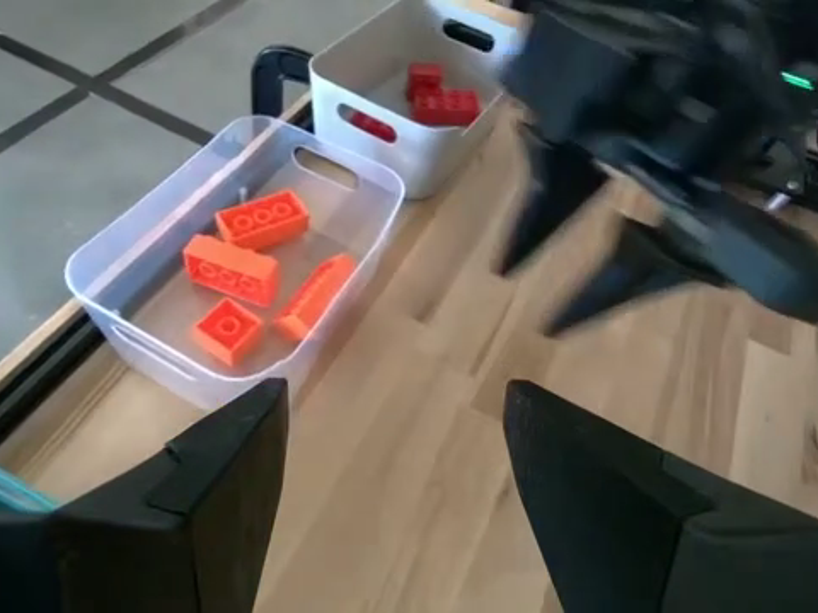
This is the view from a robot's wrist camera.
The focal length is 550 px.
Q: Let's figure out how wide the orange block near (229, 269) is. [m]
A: about 0.033 m
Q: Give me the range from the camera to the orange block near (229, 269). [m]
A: about 0.389 m
